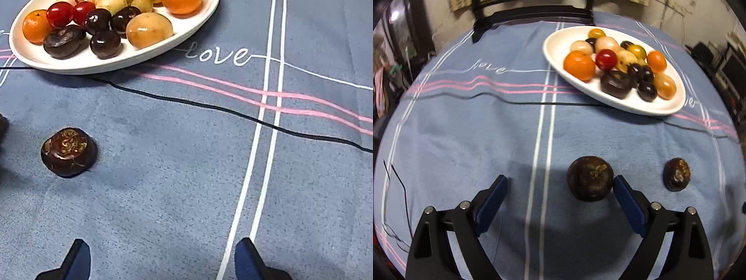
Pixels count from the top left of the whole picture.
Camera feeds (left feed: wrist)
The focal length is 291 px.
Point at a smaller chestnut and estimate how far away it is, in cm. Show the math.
Pixel: (69, 151)
Endpoints: (48, 168), (90, 137)
Size in pixels = √((90 − 48)² + (168 − 137)²) = 52 px
Real size ≈ 4.2 cm
Distance = focal length × real size ÷ size in pixels = 291 × 4.2 ÷ 52 = 23.5 cm
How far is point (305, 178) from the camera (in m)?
0.190
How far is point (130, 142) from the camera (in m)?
0.232
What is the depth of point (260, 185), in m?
0.195
